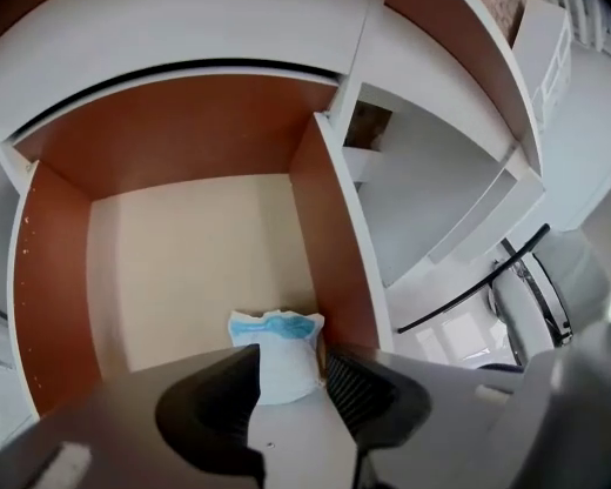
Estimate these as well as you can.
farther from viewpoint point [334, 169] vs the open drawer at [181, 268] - The open drawer at [181, 268].
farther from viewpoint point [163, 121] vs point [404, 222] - Point [404, 222].
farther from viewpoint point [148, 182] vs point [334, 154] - Point [148, 182].
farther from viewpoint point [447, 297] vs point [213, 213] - Point [447, 297].
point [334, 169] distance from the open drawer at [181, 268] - 18 cm.
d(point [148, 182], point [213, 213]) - 9 cm.
